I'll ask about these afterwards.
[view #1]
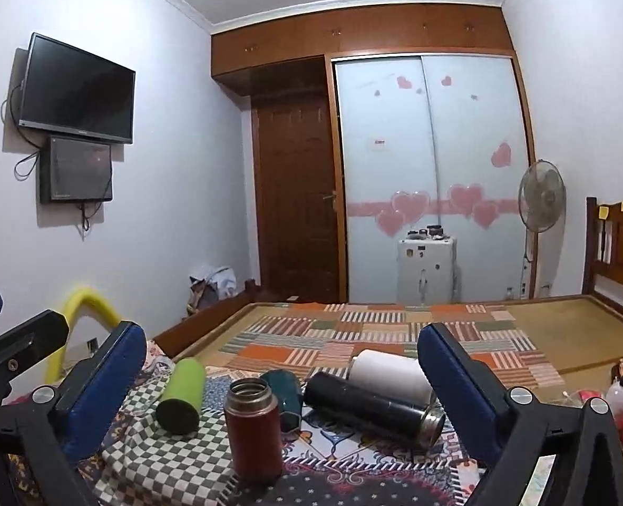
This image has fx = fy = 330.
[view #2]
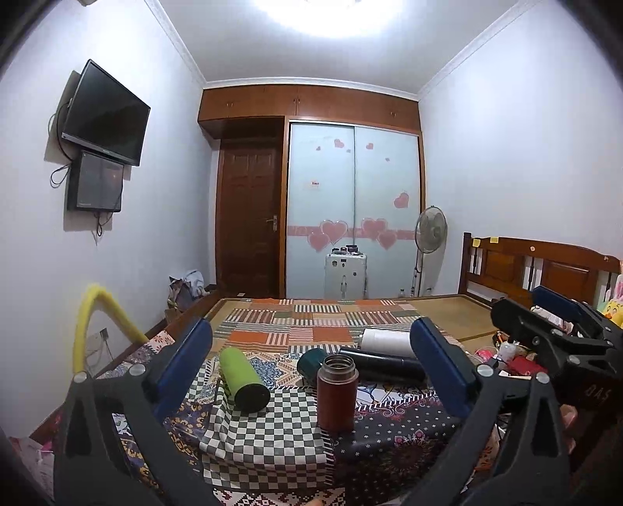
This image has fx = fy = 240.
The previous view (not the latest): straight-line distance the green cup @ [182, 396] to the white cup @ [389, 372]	30 cm
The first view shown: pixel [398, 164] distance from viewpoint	228 cm
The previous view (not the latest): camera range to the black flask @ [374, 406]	40 cm
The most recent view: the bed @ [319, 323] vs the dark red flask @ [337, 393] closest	the dark red flask
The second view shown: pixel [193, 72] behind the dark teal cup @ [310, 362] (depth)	132 cm
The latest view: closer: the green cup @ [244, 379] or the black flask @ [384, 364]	the green cup
